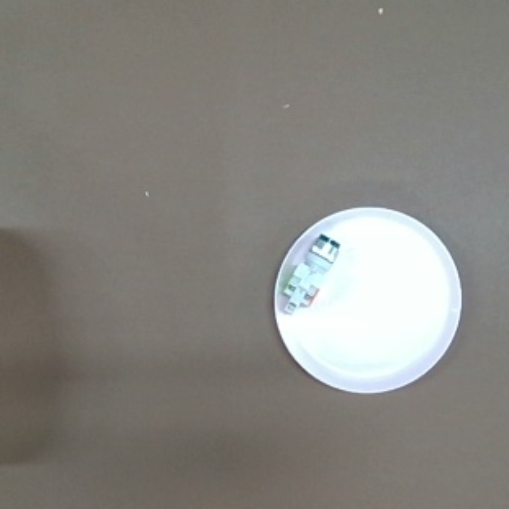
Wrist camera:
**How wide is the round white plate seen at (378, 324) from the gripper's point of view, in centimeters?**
18.4

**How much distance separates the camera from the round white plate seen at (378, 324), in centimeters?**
64.4

